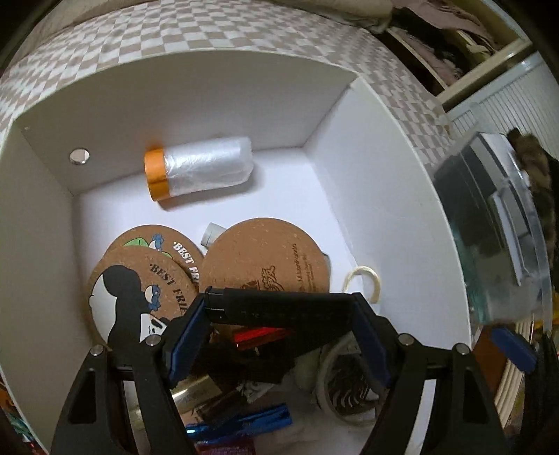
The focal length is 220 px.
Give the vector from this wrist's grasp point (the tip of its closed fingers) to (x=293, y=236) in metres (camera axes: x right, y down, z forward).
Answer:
(0.013, -0.037, 0.032)

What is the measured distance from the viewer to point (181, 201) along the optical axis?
0.171m

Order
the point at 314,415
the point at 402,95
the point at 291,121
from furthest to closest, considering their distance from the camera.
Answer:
1. the point at 402,95
2. the point at 291,121
3. the point at 314,415

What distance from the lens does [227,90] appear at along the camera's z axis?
12.1 centimetres

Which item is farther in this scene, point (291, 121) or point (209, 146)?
point (291, 121)

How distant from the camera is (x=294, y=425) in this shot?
0.129 m

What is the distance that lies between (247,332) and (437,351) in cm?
11.0

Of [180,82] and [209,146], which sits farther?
[209,146]

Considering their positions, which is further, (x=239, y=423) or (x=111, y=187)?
(x=111, y=187)

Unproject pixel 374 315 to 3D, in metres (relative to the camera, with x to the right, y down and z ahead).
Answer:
(0.048, 0.037, 0.094)

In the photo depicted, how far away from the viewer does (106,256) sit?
12.1cm

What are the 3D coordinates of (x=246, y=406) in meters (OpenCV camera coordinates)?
(-0.021, 0.116, 0.116)

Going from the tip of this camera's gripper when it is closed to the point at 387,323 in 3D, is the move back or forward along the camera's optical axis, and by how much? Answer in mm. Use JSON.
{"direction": "back", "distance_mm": 45}

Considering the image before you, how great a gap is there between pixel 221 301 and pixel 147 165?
11.2 cm

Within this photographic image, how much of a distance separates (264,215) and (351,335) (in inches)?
5.00

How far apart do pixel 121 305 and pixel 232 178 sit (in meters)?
0.131

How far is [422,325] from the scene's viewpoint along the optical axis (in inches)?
6.03

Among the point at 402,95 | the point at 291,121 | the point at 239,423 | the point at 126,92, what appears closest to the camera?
the point at 126,92

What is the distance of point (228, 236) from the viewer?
151 millimetres

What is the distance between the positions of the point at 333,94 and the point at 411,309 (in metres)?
0.209

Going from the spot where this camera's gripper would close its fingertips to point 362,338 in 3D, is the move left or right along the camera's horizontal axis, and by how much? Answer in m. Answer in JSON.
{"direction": "right", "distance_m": 0.041}

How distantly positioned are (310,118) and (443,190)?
0.179m

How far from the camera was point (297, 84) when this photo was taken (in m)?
0.135

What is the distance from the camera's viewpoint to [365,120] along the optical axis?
153mm

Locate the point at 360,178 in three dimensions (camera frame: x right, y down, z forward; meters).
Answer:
(0.076, -0.056, 0.181)

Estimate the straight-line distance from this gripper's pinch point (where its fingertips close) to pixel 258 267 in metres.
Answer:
0.027

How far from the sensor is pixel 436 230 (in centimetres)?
13.4
